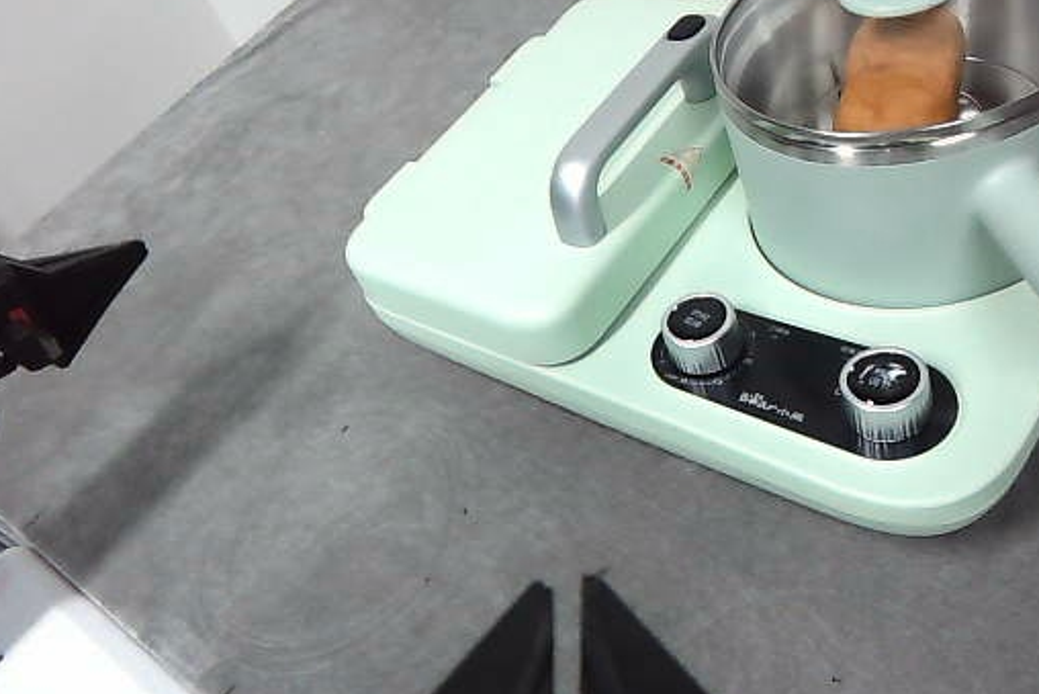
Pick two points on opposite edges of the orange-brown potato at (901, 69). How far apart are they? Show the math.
Actual span: about 4.4 cm
Edge pixels: (847, 69), (962, 69)
Span in pixels = 962 - 847 = 115 px
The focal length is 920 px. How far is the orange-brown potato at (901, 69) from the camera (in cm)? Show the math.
Distance = focal length * actual span / span in pixels = 920 * 4.4 / 115 = 35.2 cm
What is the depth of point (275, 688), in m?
0.445
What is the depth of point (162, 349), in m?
0.649
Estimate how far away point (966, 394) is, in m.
0.361
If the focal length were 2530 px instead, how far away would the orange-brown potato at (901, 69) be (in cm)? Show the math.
Distance = focal length * actual span / span in pixels = 2530 * 4.4 / 115 = 96.8 cm
